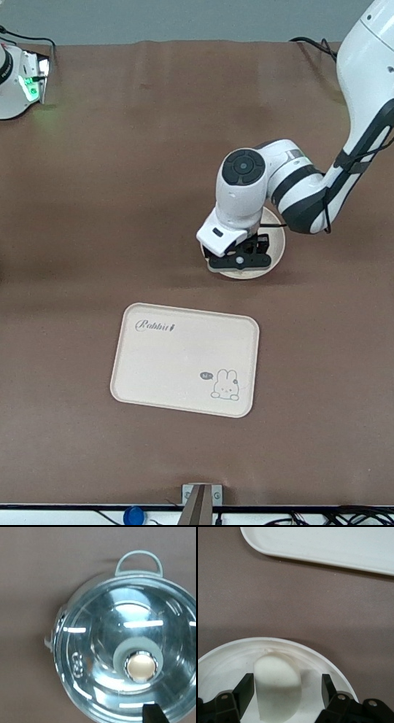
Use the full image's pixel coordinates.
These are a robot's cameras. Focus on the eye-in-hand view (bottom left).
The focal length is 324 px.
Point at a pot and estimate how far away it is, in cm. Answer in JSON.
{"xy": [133, 659], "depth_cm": 43.2}
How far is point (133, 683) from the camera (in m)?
0.566
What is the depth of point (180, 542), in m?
0.592
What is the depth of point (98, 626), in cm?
57.4
